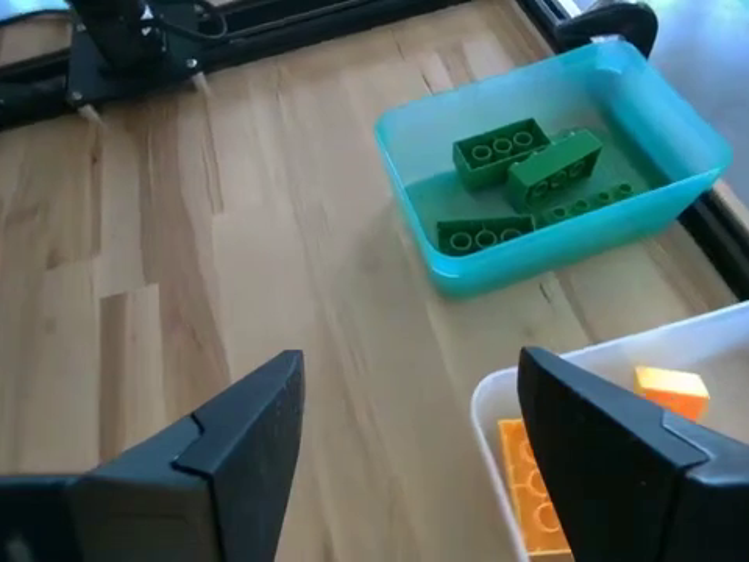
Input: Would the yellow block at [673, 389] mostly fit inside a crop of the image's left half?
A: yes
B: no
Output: B
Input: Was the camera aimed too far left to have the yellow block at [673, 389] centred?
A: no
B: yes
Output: B
